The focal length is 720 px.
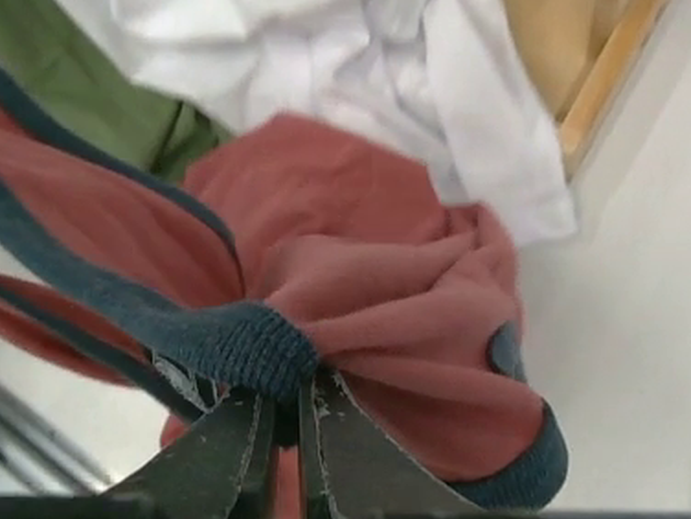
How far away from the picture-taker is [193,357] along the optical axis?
0.120 metres

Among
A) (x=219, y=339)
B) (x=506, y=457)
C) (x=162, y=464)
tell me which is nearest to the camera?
(x=162, y=464)

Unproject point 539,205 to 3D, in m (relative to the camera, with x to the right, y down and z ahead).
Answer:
(0.125, -0.035, 0.472)

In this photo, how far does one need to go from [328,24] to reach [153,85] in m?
0.144

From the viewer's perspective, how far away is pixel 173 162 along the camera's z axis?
55.7 centimetres

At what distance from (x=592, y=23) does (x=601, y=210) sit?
0.412ft

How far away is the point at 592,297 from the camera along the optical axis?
477 millimetres

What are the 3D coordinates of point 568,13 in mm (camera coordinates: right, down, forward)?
(164, -181, 534)

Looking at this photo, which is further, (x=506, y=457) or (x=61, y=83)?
(x=61, y=83)

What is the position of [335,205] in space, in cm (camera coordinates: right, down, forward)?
(-0.7, -3.3, 44.0)

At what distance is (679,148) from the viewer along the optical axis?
0.493m

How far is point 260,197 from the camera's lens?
1.509 feet

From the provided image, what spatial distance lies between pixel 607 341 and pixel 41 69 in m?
0.446

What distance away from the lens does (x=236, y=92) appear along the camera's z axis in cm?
50.8

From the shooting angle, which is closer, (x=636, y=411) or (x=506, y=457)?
(x=506, y=457)

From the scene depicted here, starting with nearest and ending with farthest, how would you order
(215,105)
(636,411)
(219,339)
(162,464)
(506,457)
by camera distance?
(162,464) < (219,339) < (506,457) < (636,411) < (215,105)

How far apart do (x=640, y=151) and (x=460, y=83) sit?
5.30 inches

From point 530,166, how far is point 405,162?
0.081 metres

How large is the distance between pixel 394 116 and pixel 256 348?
1.227 ft

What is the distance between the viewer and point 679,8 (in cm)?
52.2

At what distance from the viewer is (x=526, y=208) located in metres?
0.476

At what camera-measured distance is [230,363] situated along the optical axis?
118mm

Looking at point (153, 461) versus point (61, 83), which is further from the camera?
point (61, 83)
